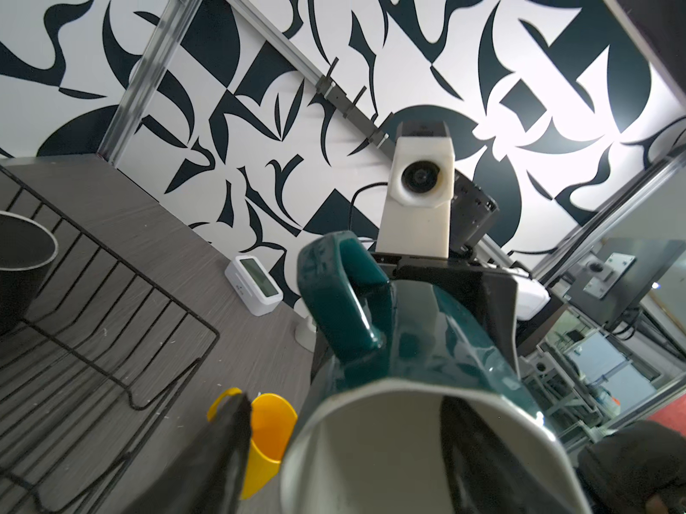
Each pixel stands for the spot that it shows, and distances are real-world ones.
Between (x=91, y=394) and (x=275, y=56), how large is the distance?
0.654 m

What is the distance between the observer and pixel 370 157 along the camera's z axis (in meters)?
0.689

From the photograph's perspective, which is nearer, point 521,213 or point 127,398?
point 127,398

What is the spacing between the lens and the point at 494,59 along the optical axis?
609mm

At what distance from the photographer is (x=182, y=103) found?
0.668 meters

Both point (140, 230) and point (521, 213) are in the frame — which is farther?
point (521, 213)

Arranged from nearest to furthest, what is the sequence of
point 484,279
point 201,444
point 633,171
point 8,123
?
1. point 201,444
2. point 484,279
3. point 8,123
4. point 633,171

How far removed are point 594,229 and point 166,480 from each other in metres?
0.911

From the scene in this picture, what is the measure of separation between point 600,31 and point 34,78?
1.076m

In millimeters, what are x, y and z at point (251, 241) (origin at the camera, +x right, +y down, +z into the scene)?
(-248, -41, 776)

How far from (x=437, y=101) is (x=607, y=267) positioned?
0.570 metres

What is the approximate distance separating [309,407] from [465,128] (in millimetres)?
722

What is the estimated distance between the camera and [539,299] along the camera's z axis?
0.417 m

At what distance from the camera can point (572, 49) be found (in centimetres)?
59.7

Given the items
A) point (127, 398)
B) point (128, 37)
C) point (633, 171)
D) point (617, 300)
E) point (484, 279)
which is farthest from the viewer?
point (633, 171)

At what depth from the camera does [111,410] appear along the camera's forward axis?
1.148ft

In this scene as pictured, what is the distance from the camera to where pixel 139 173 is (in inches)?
28.66

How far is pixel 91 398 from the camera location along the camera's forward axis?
1.124ft

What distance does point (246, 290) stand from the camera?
639 mm

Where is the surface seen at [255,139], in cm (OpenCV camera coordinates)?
(-21.2, -26.8, 68.8)

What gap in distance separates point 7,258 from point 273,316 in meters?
0.461

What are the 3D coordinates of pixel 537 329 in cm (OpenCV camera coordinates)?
(29.5, 10.2, 44.1)

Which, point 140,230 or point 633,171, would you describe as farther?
point 633,171
